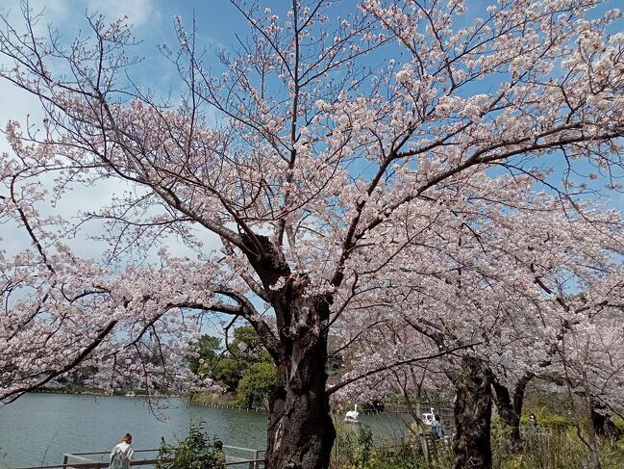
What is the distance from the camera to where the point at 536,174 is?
3984 millimetres

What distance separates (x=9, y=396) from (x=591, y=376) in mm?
7585

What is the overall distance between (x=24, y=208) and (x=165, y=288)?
1.52 m

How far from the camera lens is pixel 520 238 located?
568 centimetres

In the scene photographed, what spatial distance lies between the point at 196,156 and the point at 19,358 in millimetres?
3024

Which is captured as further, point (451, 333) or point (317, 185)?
point (451, 333)

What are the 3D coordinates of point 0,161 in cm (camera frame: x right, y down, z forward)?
(-285, -67, 435)

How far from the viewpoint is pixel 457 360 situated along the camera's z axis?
20.9ft

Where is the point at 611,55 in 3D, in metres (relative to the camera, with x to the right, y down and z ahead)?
(1.75, -1.04, 2.76)

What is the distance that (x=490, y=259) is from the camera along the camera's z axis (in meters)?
5.21

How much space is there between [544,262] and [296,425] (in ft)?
14.0

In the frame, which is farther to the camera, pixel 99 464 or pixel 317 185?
pixel 99 464

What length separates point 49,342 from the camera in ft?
16.2

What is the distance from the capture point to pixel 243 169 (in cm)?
505

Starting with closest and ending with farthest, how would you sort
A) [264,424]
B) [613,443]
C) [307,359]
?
[307,359], [613,443], [264,424]

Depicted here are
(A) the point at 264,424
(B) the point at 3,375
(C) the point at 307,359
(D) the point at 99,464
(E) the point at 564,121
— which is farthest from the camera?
(A) the point at 264,424

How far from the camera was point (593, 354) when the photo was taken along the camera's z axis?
6949mm

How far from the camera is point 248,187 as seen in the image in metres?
5.77

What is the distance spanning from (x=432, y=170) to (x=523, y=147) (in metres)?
0.82

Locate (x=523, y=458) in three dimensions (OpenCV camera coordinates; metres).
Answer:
(3.09, 3.27, 6.93)

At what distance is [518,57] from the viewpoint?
3.71m

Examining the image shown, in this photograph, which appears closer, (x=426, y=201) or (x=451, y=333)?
(x=426, y=201)

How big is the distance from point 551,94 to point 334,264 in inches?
90.7
